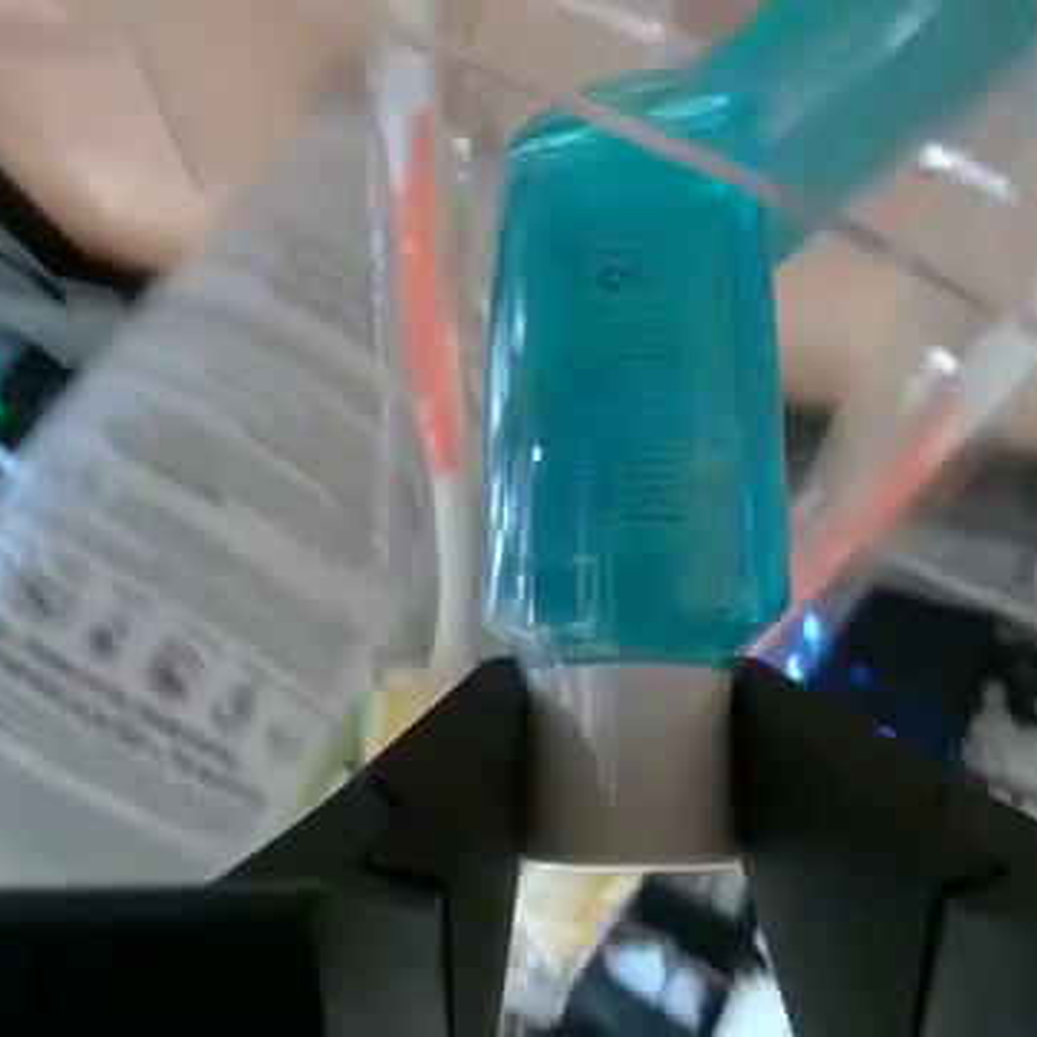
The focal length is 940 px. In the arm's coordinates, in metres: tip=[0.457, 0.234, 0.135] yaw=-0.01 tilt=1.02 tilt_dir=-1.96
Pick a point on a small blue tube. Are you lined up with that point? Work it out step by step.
Small blue tube: at (635, 404)
Where the gripper would land, going straight down: above the picture
Error right in the picture ≈ -0.013 m
Error up in the picture ≈ 0.024 m, ignoring height (the point only appears below the landing spot because of the viewpoint)
Picture right, in the arm's axes = (cos(yaw), sin(yaw)) = (cos(-0.01), sin(-0.01)) = (1.000, -0.010)
Picture up, in the arm's axes = (-sin(yaw), cos(yaw)) = (0.010, 1.000)
Move = error right * picture right + error up * picture up = -0.013 * (1.000, -0.010) + 0.024 * (0.010, 1.000) = (-0.013, 0.024) m
Goal = tip + move = (0.457, 0.234) + (-0.013, 0.024) = (0.444, 0.258) m
Distance to move = sqrt((-0.013)^2 + 0.024^2) = 0.027 m
Lined up (within 0.02 m)? 0.027 >= 0.02, so no
